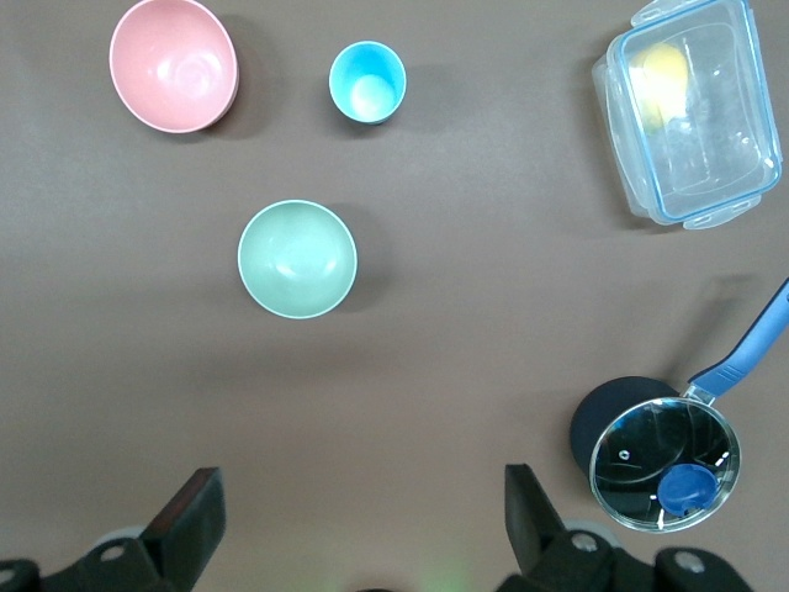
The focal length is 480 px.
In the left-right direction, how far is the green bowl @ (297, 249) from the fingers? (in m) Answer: Left: 0.104 m
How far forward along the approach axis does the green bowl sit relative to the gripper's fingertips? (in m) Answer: ~0.418 m
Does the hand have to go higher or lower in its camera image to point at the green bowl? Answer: Up
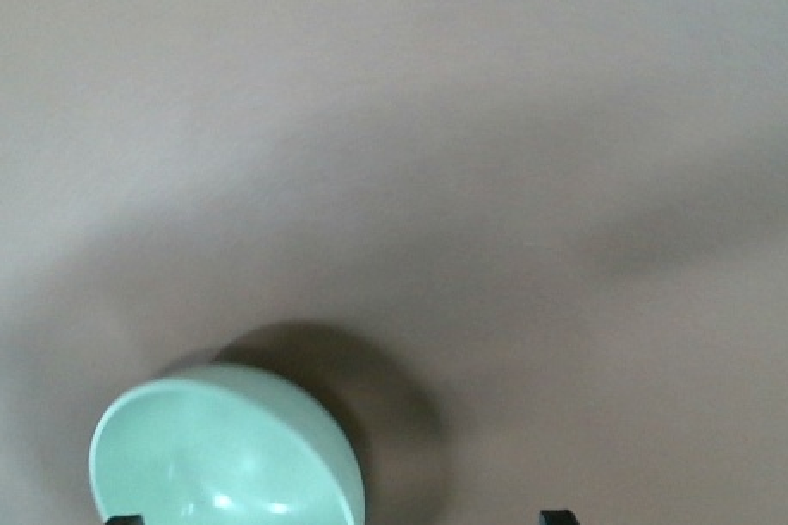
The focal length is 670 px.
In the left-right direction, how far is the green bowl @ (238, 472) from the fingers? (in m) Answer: Left: 0.063 m
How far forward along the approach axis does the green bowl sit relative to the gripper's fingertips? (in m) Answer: ~0.164 m
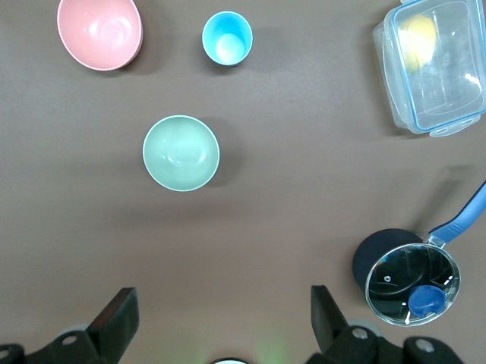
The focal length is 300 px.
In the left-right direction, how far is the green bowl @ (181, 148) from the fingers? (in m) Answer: Left: 0.104 m
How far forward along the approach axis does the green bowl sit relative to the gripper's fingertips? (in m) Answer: ~0.396 m
